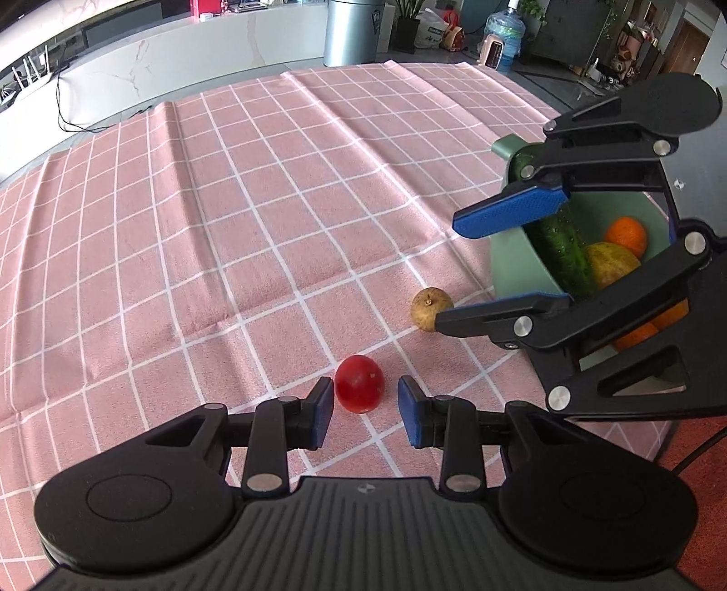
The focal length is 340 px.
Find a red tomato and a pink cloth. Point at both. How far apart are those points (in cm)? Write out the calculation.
Red tomato: at (359, 378), depth ≈ 15.9 cm
Pink cloth: at (238, 238), depth ≈ 22.3 cm
Difference in the image plane ≈ 11.8 cm
Depth difference = 22.3 - 15.9 = 6.4 cm
Distance = sqrt(difference in the image plane^2 + depth difference^2) = sqrt(11.8^2 + 6.4^2) = 13.4 cm
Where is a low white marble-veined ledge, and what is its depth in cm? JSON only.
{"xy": [165, 58], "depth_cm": 94.0}
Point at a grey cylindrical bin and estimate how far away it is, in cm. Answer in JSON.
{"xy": [354, 21], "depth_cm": 105.3}
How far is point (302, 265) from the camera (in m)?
0.22
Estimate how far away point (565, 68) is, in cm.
233.3
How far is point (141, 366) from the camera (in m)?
0.17
